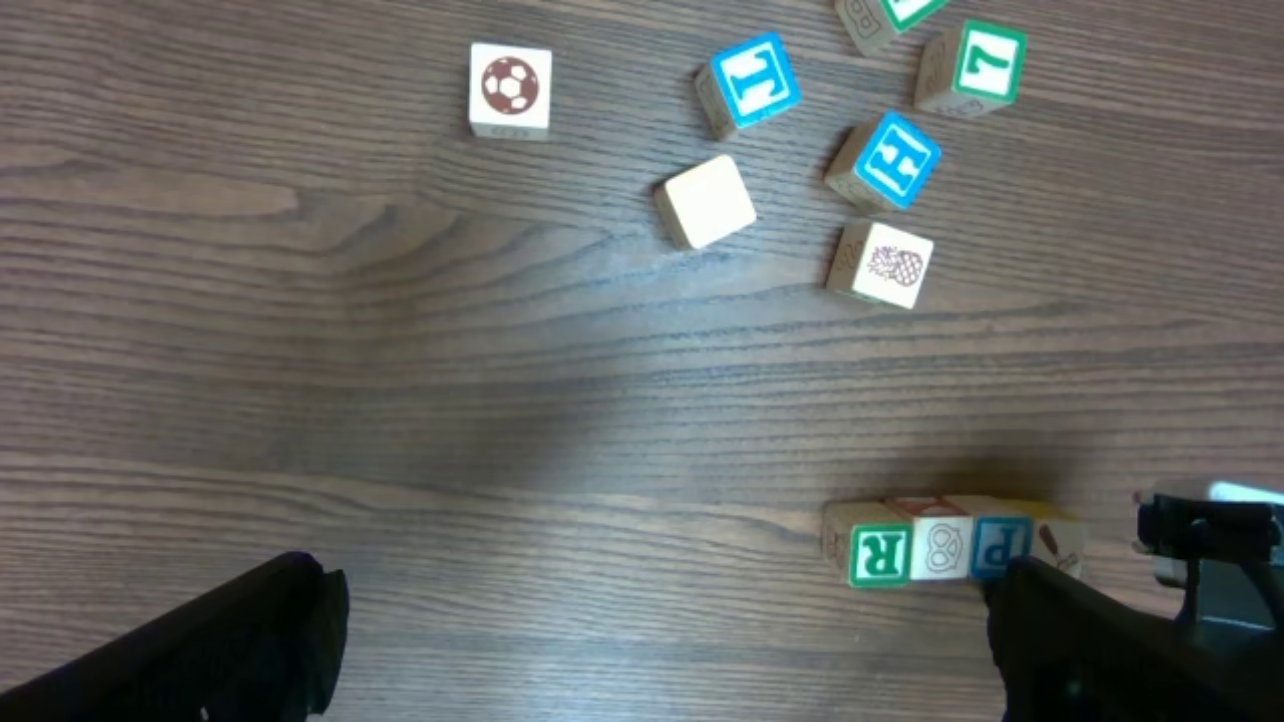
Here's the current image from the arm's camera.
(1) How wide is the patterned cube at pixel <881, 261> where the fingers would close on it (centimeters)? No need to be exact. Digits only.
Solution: 4
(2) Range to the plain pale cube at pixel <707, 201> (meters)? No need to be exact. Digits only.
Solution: 0.26
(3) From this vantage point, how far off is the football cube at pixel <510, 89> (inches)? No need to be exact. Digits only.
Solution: 10
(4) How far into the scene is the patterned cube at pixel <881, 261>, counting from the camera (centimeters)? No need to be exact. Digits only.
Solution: 28
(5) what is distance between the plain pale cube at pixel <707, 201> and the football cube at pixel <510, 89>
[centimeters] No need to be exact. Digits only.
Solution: 9
